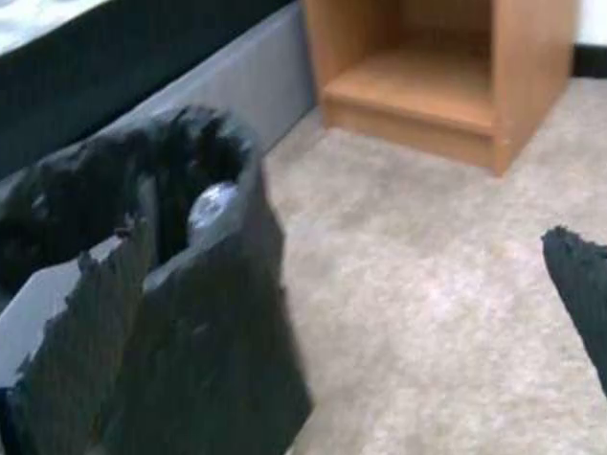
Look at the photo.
How far away does the bin at (212, 350) sit from the point where this was shot? Report lengths in inches.
=> Approx. 13.8 inches.
I need to know: is the surface at (529, 20) over 40 inches from the camera? (yes/no)
=> No.
What is the distance between the camera and the surface at (287, 389)? Report lengths in inches.
=> Approx. 16.1 inches.
is the camera less than 7 inches away from the surface at (16, 205)
(yes/no)
=> No.
Depth check: is the surface at (243, 443) in front of the surface at (473, 133) from the camera's point of view? (yes/no)
=> Yes.
How far does the camera sit from the surface at (543, 89)? Report lengths in inches.
=> Approx. 31.9 inches.
What's the z-distance of the surface at (478, 145) from the camera? Report lengths in inches.
=> Approx. 30.5 inches.
